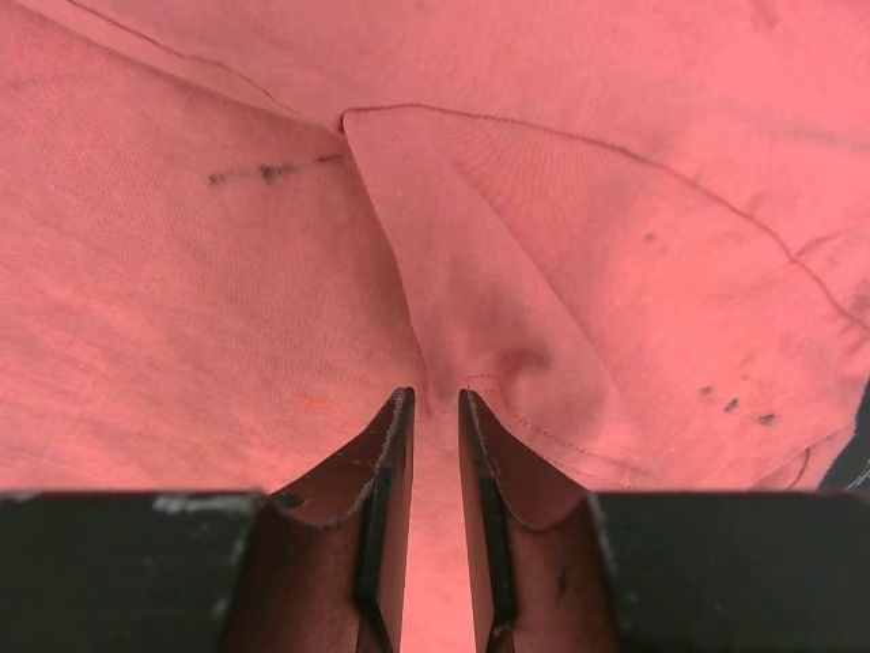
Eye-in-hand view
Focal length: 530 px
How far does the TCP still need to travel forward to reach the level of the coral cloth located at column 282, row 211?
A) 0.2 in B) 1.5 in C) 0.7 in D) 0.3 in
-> B
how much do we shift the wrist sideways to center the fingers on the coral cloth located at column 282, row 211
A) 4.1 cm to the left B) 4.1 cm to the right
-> A
